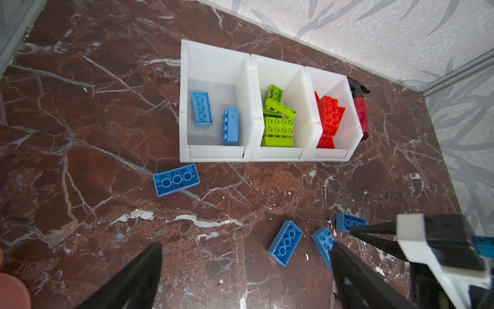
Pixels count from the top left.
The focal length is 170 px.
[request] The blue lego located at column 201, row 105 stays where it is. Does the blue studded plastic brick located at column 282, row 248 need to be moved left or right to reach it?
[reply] Left.
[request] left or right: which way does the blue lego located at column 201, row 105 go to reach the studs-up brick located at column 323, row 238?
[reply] Right.
